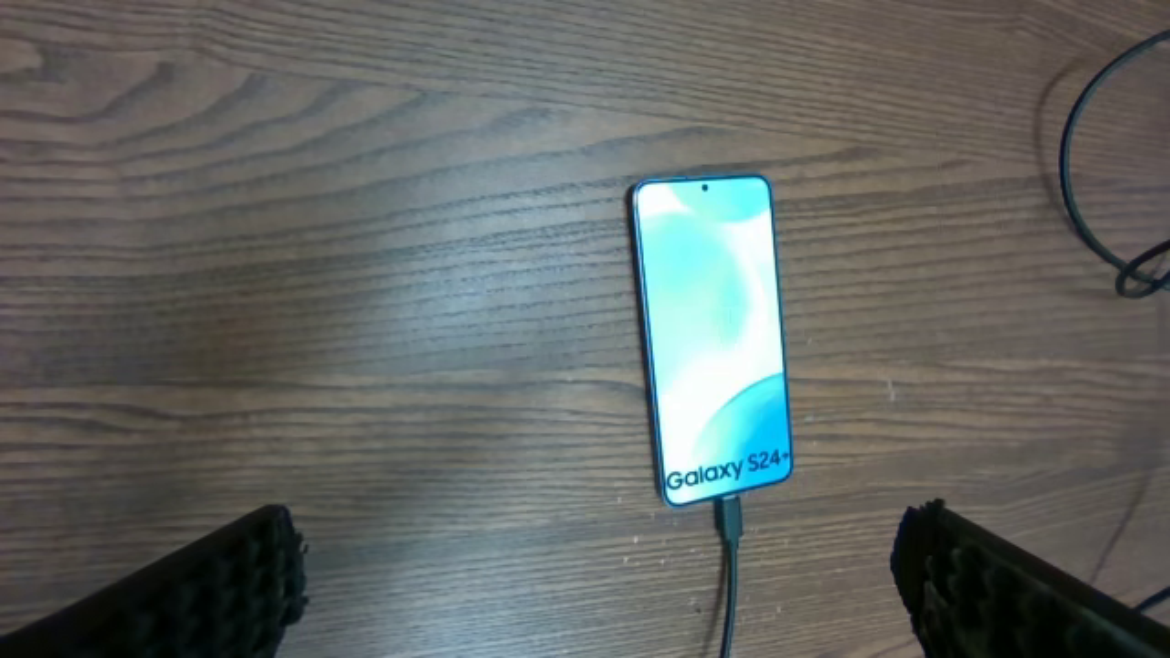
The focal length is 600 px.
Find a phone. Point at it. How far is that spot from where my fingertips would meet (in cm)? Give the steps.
Where the fingertips would meet: pixel (580, 540), depth ≈ 9.5 cm
Phone: pixel (704, 234), depth ≈ 28.3 cm
Forward = object depth − fingertip depth = 28.3 − 9.5 = 18.8 cm
Right of the fingertips ≈ 5.7 cm
Down from the fingertips ≈ -7.9 cm
Straight-line distance = √(forward² + right² + down²) = √(18.8² + 5.7² + (-7.9)²) = 21.2 cm
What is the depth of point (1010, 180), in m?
0.358
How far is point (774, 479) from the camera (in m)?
0.304
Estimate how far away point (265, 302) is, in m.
0.235
